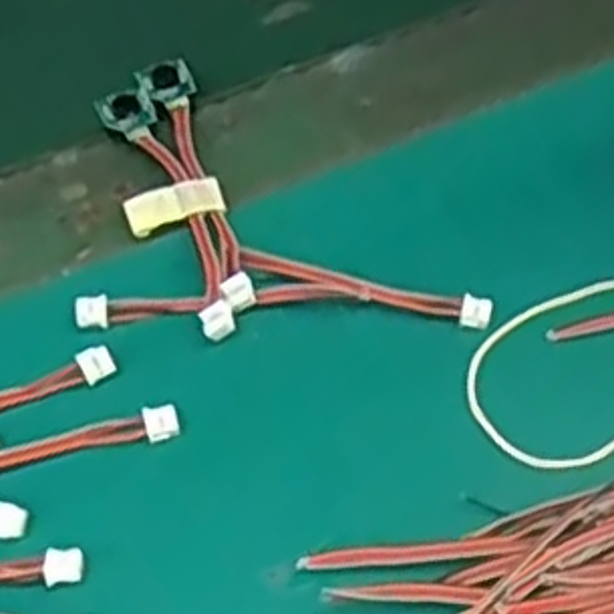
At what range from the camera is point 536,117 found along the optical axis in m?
0.374

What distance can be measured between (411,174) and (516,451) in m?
0.099

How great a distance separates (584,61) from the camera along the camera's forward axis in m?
0.386

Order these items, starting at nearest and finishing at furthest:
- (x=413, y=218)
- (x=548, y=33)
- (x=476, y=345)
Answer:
1. (x=476, y=345)
2. (x=413, y=218)
3. (x=548, y=33)

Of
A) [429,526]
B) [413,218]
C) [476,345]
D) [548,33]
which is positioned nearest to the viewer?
[429,526]

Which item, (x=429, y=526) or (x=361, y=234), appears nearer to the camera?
(x=429, y=526)

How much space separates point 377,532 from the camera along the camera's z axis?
29.2 centimetres

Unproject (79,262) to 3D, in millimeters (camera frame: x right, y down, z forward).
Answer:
(-61, -11, 342)

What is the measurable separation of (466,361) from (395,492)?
4.2 cm

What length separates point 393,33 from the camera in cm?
39.6

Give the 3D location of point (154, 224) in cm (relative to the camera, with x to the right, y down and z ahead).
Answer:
(-4.1, -2.2, 34.7)

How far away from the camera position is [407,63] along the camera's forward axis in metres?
0.388

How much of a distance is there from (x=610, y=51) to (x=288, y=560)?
0.651ft

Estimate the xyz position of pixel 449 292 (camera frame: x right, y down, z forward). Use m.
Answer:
(0.040, -0.004, 0.338)

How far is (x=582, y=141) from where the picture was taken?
1.205 feet

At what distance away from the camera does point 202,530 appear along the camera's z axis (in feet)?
0.964

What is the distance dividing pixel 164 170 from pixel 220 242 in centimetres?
3.1

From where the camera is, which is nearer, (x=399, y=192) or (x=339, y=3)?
(x=399, y=192)

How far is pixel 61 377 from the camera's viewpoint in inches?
12.49

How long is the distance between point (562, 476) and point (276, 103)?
0.148 m

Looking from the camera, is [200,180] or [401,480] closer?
[401,480]

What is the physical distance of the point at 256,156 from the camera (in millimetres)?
365

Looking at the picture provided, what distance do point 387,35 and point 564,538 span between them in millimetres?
186
